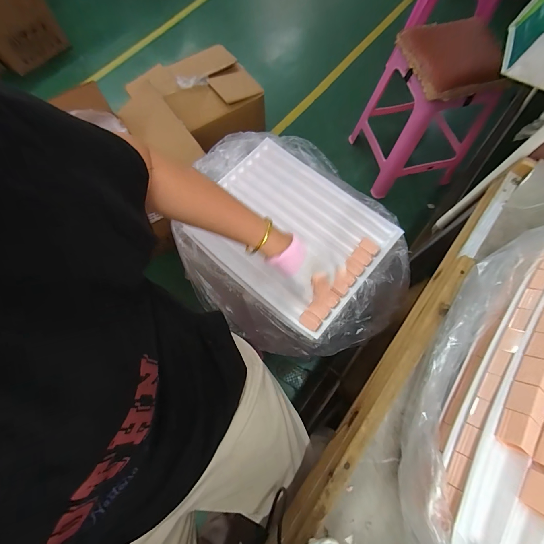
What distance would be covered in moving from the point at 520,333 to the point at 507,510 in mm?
171

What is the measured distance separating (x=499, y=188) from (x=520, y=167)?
4.8 cm

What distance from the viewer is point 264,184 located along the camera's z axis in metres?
0.660

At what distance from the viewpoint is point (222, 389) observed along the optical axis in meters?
0.366

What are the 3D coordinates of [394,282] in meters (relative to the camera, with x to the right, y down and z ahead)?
(0.274, 0.024, 0.627)

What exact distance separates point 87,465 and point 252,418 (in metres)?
0.262

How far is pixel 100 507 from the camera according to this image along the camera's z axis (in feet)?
0.777

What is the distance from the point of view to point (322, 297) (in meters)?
0.541

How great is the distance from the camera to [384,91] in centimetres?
112.0

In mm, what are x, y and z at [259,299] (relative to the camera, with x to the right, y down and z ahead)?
(-25, 57, 581)

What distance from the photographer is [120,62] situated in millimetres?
1621

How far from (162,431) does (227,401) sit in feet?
0.398

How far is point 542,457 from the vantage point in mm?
256

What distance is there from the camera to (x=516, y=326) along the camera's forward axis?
0.323 m

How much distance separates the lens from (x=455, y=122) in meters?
1.105

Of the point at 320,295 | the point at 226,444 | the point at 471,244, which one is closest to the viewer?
the point at 226,444

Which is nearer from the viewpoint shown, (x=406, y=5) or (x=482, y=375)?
(x=482, y=375)

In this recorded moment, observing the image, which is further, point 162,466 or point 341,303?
point 341,303

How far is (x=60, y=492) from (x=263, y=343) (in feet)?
1.679

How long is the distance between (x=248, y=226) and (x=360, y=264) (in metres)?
0.287

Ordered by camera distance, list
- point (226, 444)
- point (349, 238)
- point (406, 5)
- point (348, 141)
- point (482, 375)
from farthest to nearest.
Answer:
point (406, 5)
point (348, 141)
point (349, 238)
point (226, 444)
point (482, 375)

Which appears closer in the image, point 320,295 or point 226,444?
point 226,444

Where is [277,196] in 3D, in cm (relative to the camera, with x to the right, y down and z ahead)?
(1.4, -17.5, 65.4)
